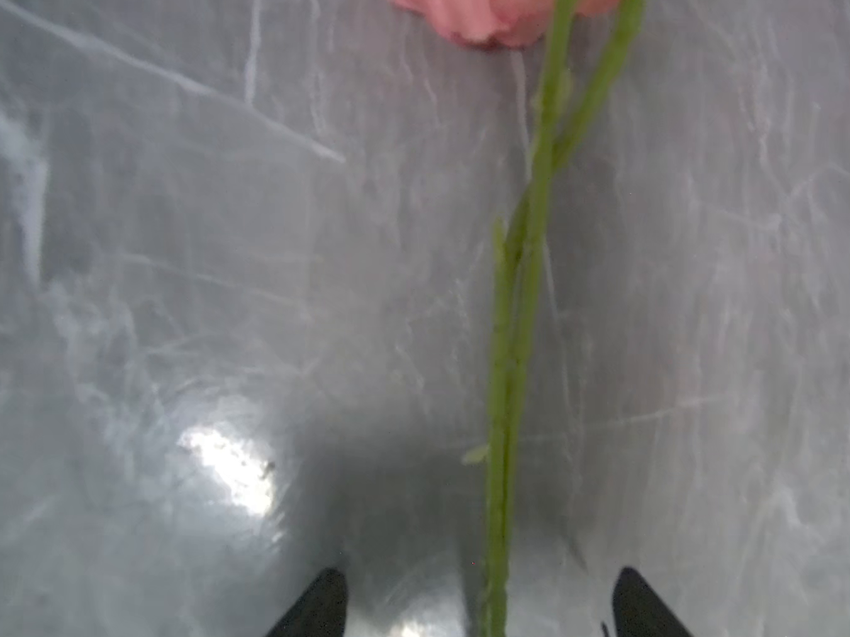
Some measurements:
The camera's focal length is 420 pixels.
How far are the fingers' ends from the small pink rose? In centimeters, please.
approx. 11.3 centimetres
